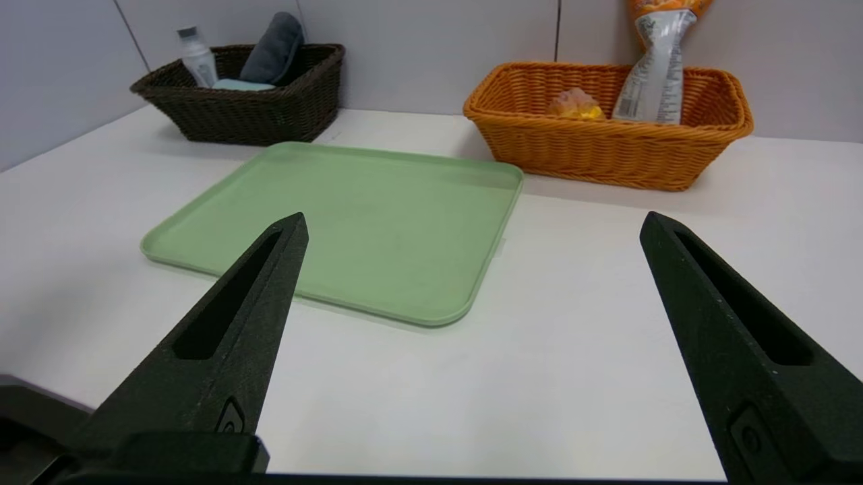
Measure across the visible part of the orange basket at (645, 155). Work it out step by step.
Real size ≈ 26.4 cm
Edge pixels: (473, 121), (751, 131)
Size in pixels = sqrt((751 - 473)^2 + (131 - 121)^2) = 278 px
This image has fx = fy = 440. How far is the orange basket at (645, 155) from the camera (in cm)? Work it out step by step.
Depth = focal length * real size / size in pixels = 440 * 26.4 / 278 = 41.8 cm
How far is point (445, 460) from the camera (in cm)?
28.1
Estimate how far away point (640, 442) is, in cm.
27.8
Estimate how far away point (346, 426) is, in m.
0.305
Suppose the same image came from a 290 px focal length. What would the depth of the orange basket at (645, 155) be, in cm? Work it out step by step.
Depth = focal length * real size / size in pixels = 290 * 26.4 / 278 = 27.5 cm
